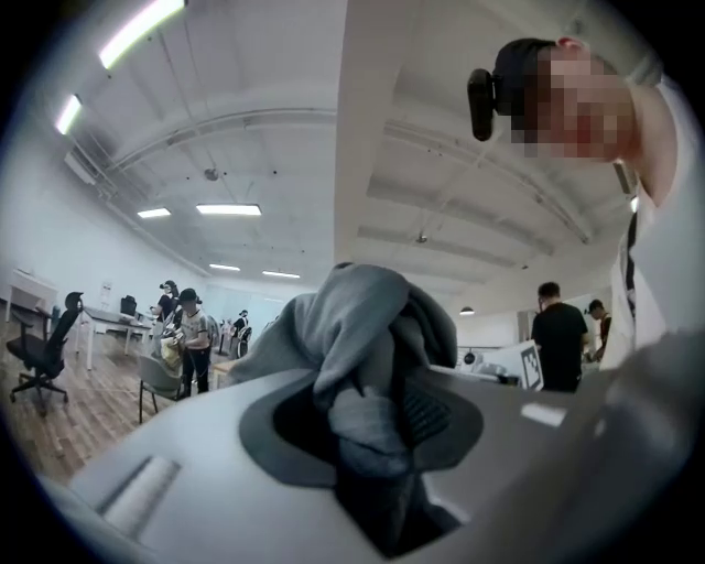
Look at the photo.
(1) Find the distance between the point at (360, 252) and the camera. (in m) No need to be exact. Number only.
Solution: 5.08
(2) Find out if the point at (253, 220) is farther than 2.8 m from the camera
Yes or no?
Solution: yes
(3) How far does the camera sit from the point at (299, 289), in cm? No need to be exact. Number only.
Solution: 593
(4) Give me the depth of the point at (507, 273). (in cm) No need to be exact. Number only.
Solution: 511
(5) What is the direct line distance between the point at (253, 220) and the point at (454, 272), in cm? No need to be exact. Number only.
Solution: 680
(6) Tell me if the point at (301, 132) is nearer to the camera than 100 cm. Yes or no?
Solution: no
